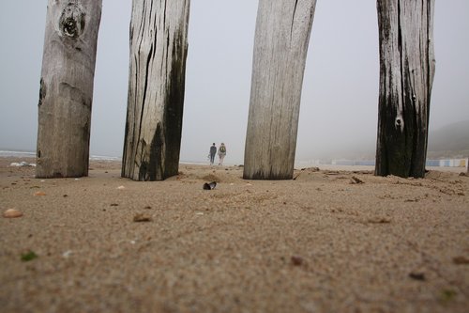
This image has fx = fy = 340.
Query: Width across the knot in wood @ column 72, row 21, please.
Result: Approximately 0.13 m
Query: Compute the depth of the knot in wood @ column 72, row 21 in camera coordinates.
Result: Approximately 1.71 m
